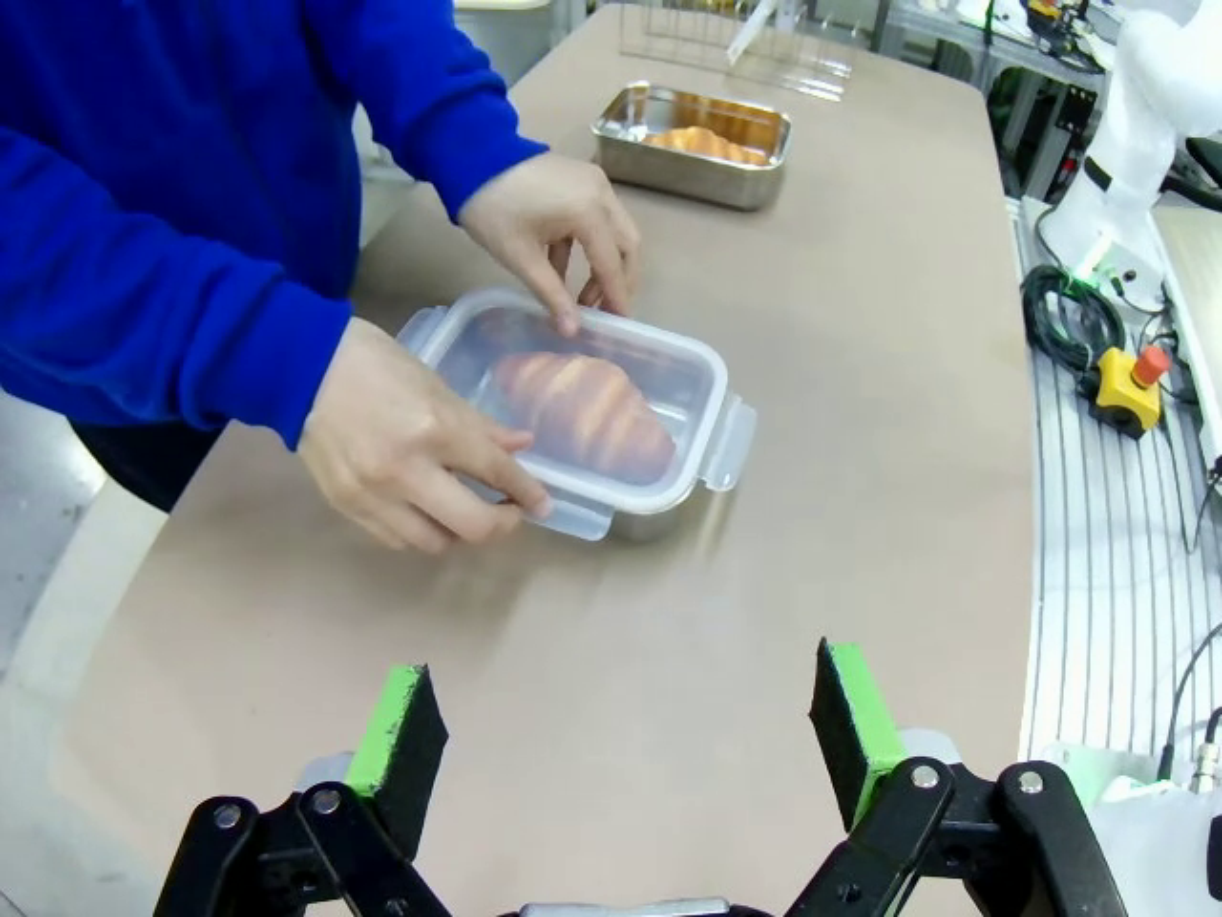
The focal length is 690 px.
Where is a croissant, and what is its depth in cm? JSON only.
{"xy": [583, 405], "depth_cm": 43.4}
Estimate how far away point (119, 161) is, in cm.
33.0
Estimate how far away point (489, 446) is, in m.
0.35
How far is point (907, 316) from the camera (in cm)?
55.3
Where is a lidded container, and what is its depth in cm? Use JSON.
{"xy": [650, 505], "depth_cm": 38.4}
